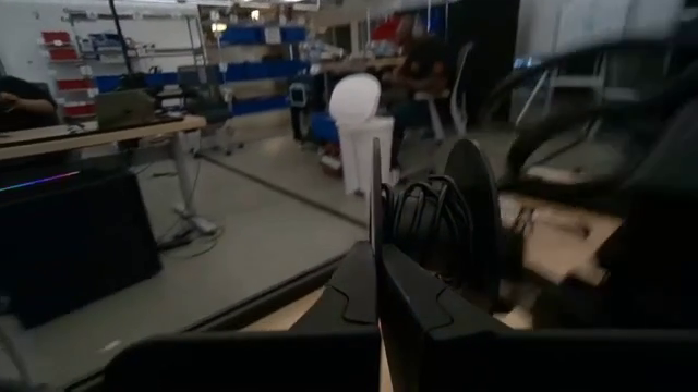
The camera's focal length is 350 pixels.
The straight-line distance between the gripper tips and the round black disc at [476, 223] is 0.042 m.
